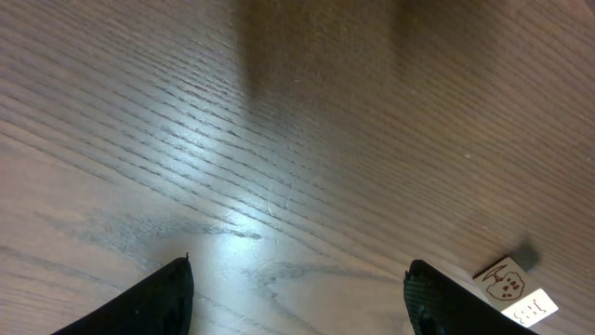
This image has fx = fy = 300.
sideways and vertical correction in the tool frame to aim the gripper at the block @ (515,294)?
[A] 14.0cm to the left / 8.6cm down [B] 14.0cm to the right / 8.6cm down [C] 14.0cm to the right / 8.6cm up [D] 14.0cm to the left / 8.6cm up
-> B
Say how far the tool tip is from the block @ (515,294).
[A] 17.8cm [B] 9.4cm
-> A
